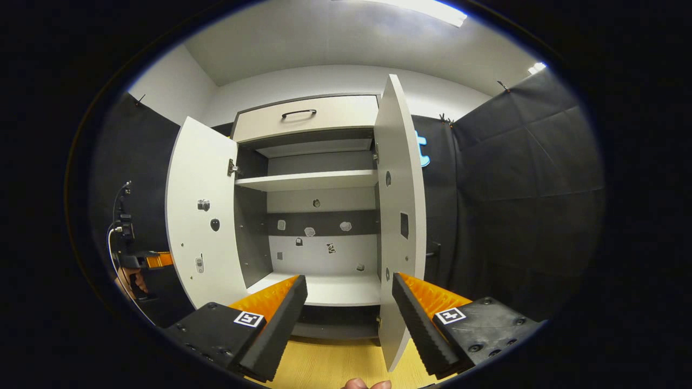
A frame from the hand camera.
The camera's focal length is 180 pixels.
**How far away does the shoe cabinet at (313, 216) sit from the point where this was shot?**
72.4 centimeters

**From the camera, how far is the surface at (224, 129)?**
86.1 centimeters

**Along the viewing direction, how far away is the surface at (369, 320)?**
54.9 centimeters

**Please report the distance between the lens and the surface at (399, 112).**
22.5 centimeters

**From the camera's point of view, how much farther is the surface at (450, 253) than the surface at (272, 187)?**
26.3 centimeters

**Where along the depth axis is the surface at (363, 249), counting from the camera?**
72.5 centimeters

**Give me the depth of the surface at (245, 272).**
48.5 centimeters

